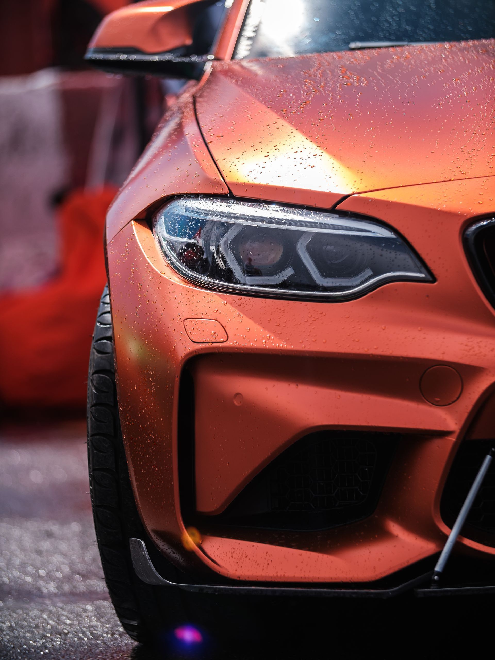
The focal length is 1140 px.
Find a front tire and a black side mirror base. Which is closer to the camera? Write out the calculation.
Front tire: pixel (119, 499), depth ~ 181.7 cm
Black side mirror base: pixel (148, 63), depth ~ 234.4 cm
Compare the depths: 181.7 < 234.4
Closer: front tire
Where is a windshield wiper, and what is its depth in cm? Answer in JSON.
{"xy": [376, 44], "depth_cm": 232.6}
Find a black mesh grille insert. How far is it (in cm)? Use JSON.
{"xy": [316, 482], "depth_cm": 172.7}
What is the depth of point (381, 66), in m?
2.009
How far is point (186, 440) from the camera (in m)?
1.695
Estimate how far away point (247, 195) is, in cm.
171.3
